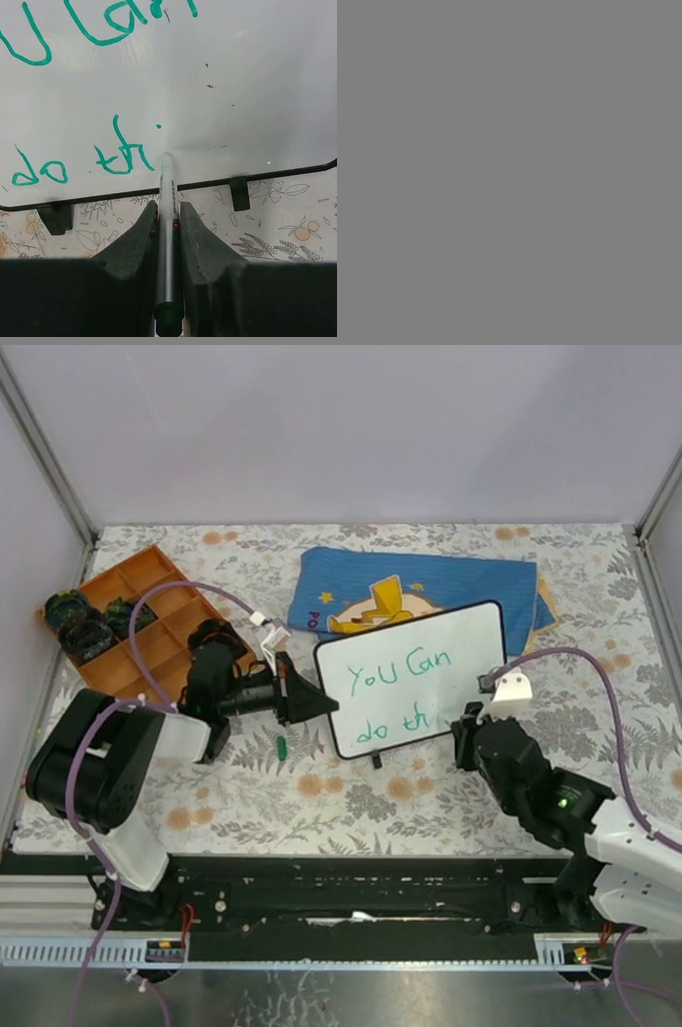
What's the depth to the marker @ 165,242? (Unit: millimeters) Spell it out.
one hundred twelve millimetres

What's the depth to the whiteboard @ 265,78? (Unit: millimeters) Spell it out.
one hundred ninety-one millimetres

What's the depth to the surface at 91,156? (Unit: millimeters) Spell it out.
two hundred thirty-one millimetres

What's the depth to the surface at 52,237? (Unit: millimeters) Spell it out.
two hundred seventy-nine millimetres

What's the depth to the surface at 47,237? (Unit: millimeters) Spell it out.
two hundred eighty millimetres

What's the depth to the surface at 169,120? (Unit: millimeters) Spell it out.
two hundred eleven millimetres

The surface at 307,165 is how far from the camera? (Unit: millimeters) Spell it out.
two hundred thirty millimetres

